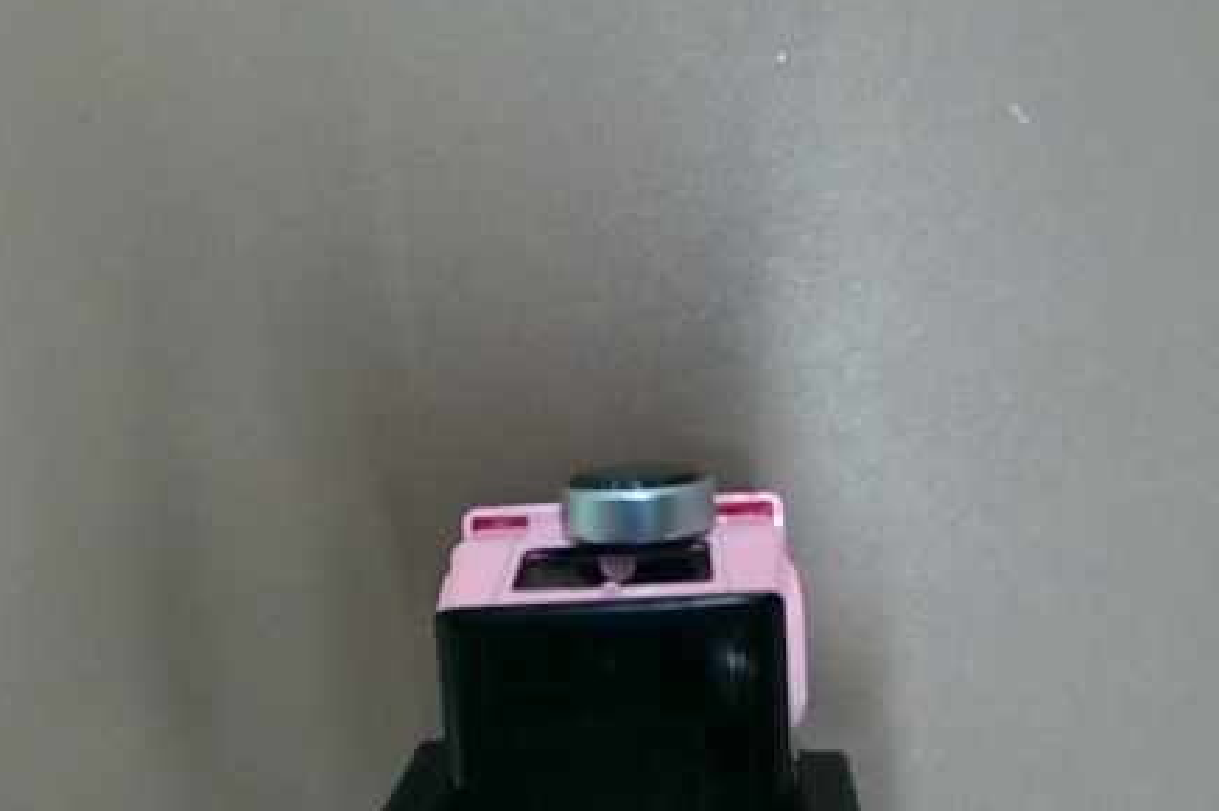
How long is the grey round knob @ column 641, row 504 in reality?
2.0 cm.
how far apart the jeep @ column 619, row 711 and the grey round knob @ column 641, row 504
2.7 cm.
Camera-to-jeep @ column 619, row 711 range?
13.3 cm.
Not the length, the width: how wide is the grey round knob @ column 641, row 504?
1.0 cm.
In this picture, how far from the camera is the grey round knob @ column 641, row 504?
14.2 cm.
